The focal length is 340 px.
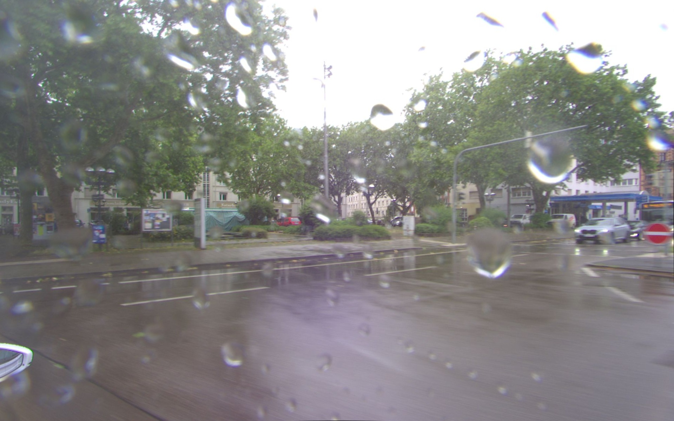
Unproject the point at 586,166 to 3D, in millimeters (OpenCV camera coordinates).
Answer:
(27705, -5384, 38281)

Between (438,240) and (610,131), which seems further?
(610,131)

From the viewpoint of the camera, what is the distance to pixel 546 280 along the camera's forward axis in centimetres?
872

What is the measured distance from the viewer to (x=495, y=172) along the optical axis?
114ft

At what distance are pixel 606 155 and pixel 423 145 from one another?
813 inches

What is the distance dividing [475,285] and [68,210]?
1918 cm

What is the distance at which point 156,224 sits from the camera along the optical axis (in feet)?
57.2

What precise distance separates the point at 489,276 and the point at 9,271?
47.0ft

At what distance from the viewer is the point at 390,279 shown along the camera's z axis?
9.21 m

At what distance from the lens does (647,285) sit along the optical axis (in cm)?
798

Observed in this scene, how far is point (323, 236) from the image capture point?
22.7m

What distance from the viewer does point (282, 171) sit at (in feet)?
148

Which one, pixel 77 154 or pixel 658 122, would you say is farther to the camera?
pixel 658 122

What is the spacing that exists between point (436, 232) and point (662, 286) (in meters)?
19.2

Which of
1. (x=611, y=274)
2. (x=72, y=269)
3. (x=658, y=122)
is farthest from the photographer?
(x=658, y=122)

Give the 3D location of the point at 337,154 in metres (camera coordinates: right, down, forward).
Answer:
(0.03, -9.41, 54.18)

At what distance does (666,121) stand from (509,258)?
109 feet

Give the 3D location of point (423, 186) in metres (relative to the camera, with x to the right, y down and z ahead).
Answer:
(12.37, -4.22, 49.37)

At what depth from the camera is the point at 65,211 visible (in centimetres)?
1717

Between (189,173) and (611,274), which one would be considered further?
(189,173)

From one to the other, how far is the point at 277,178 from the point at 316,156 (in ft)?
27.9

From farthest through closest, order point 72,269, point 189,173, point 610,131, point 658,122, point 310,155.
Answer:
point 310,155
point 189,173
point 610,131
point 658,122
point 72,269

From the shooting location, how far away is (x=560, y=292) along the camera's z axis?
24.0 feet
